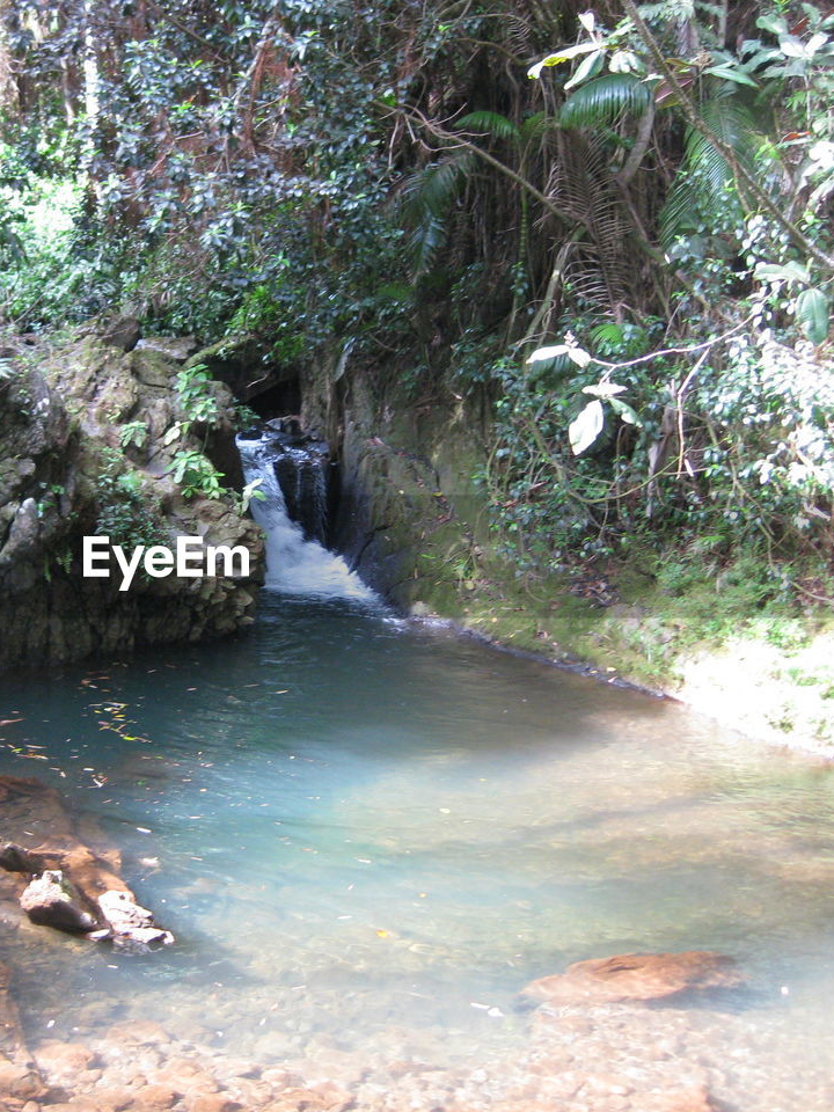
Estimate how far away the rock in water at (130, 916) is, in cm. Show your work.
Endpoints: (101, 894), (152, 948)
Physical size ≈ 36.1 cm
Size in the image = sqrt((152 - 101)^2 + (948 - 894)^2) = 74 px
Focal length ≈ 1050 px
Distance = focal length * physical size / size in the image = 1050 * 36.1 / 74 = 512.2 cm
